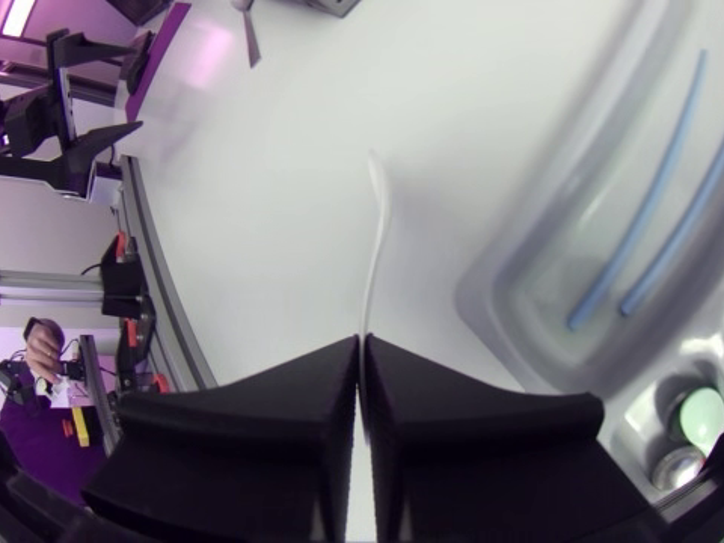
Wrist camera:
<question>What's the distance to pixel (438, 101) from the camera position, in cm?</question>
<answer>18.8</answer>
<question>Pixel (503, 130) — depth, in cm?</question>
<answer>16.4</answer>
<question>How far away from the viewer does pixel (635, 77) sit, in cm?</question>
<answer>8.9</answer>
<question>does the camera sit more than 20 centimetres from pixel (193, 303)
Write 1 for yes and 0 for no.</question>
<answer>1</answer>
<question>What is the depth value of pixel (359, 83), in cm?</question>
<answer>22.4</answer>
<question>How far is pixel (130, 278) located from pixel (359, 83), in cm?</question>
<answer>35.6</answer>
